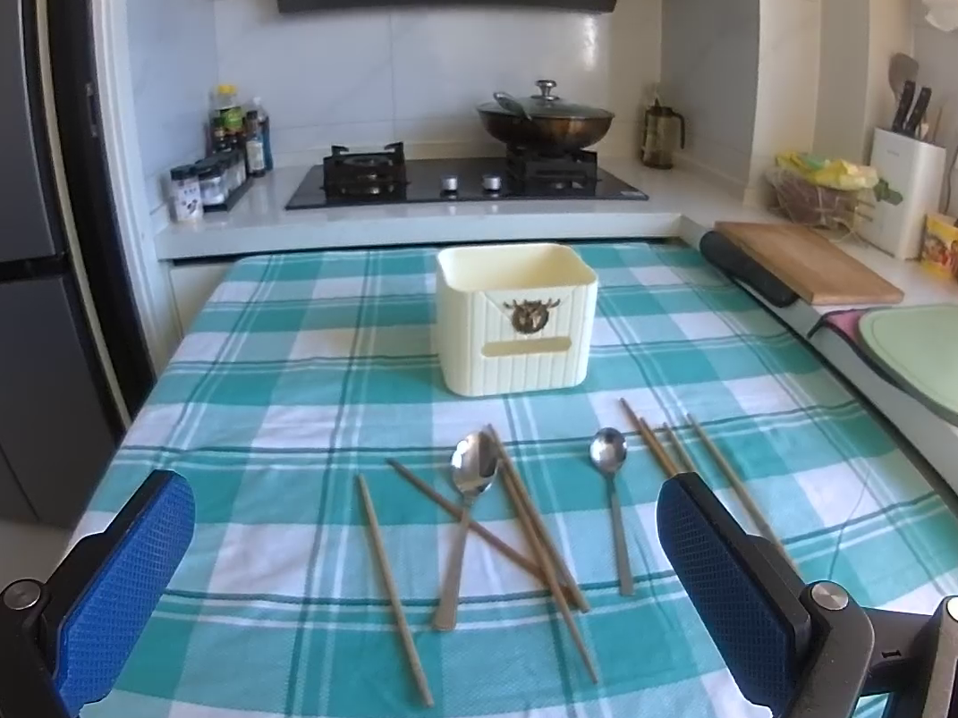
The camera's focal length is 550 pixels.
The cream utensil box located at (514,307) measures 6.4 in across.
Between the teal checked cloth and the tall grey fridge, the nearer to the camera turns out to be the teal checked cloth.
